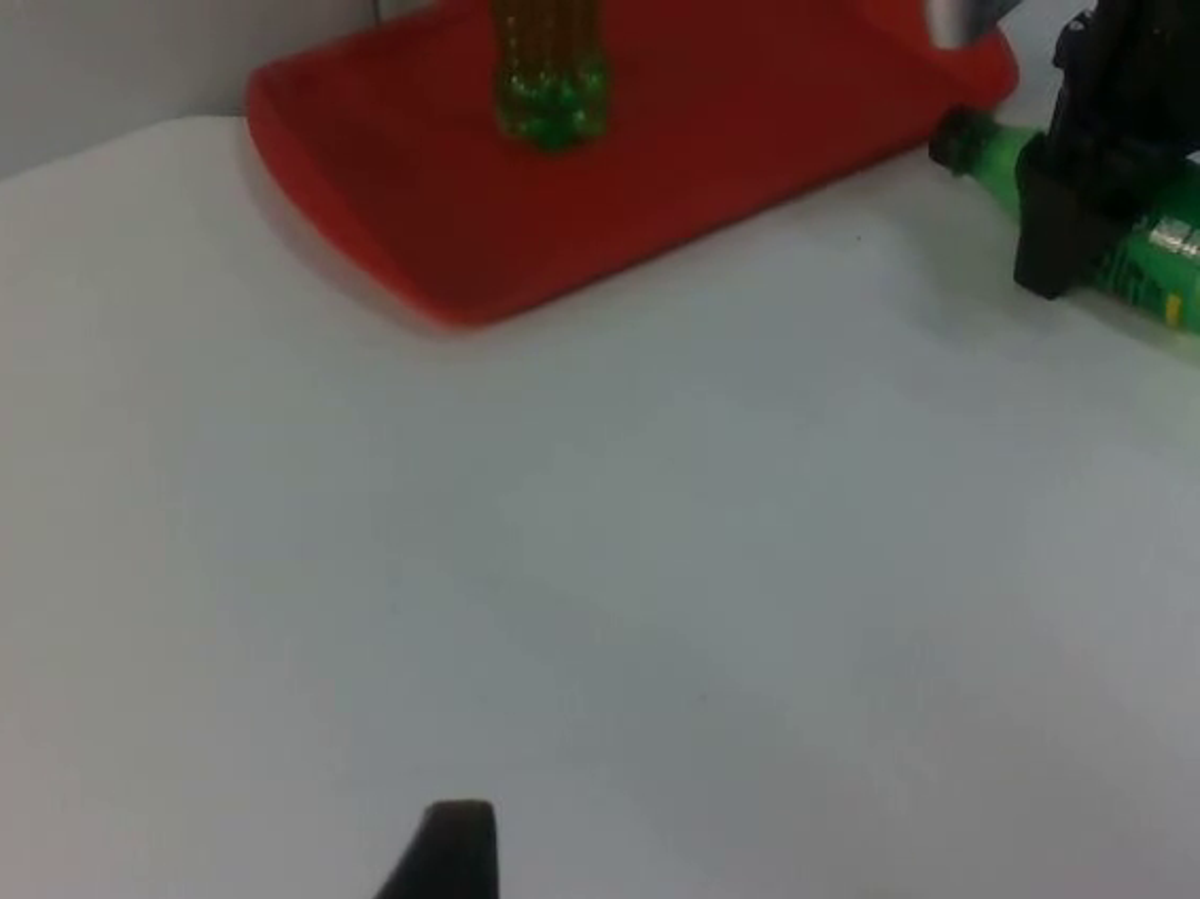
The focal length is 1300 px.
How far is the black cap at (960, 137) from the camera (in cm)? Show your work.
Actual size: about 3.0 cm
Endpoints: (943, 164), (978, 111)
Size in pixels = sqrt((978 - 943)^2 + (164 - 111)^2) = 64 px
Depth = focal length * actual size / size in pixels = 1300 * 3.0 / 64 = 60.9 cm
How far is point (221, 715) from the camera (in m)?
0.478
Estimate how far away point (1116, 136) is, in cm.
53.3
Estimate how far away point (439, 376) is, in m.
0.589
